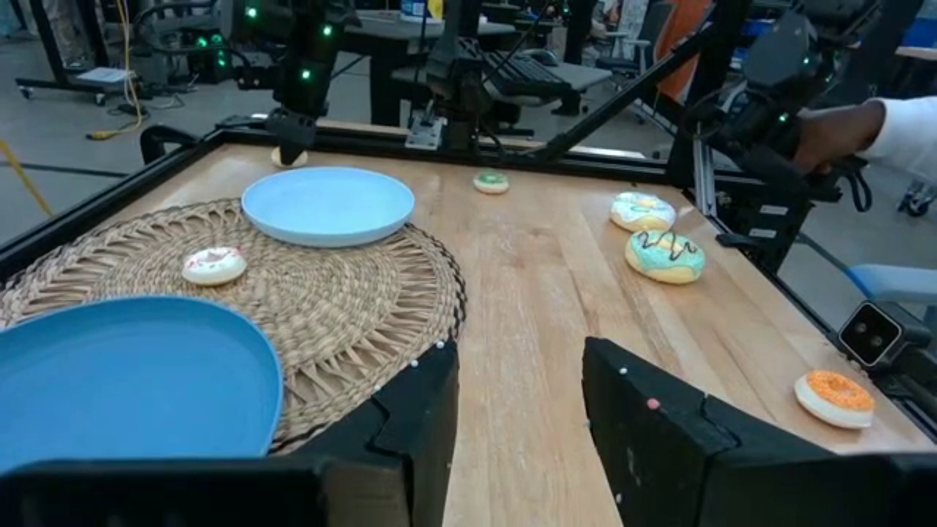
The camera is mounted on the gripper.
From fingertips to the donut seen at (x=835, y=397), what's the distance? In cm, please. 35
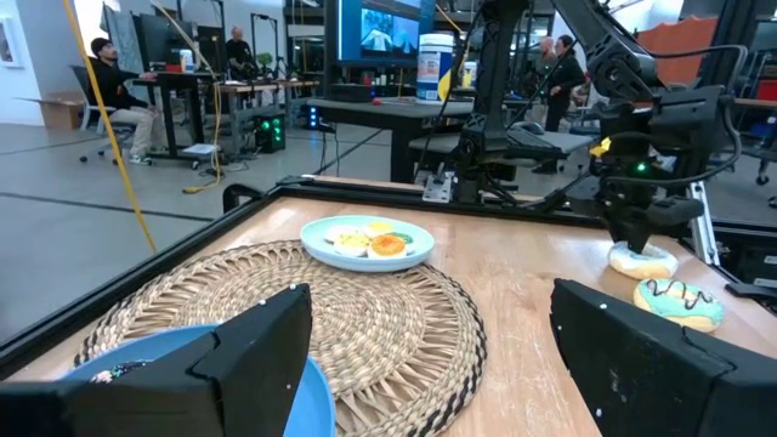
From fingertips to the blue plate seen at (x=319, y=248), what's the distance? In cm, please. 42
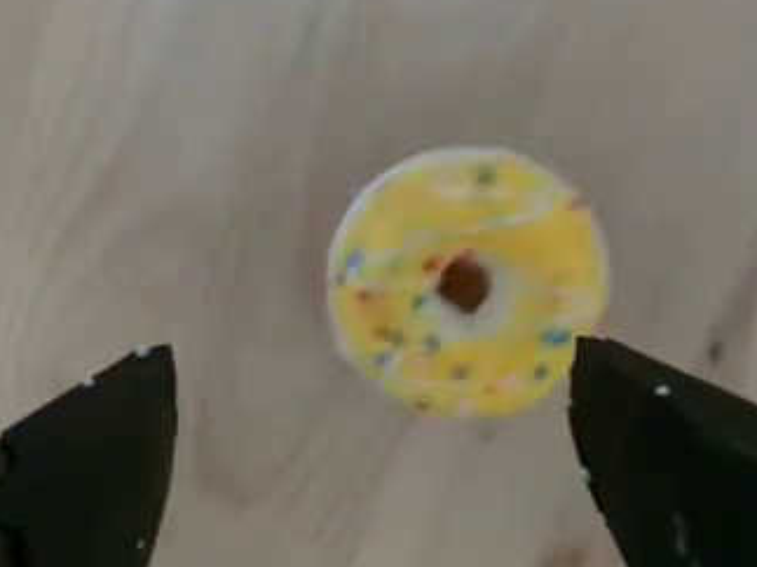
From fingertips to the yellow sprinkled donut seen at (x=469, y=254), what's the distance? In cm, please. 3
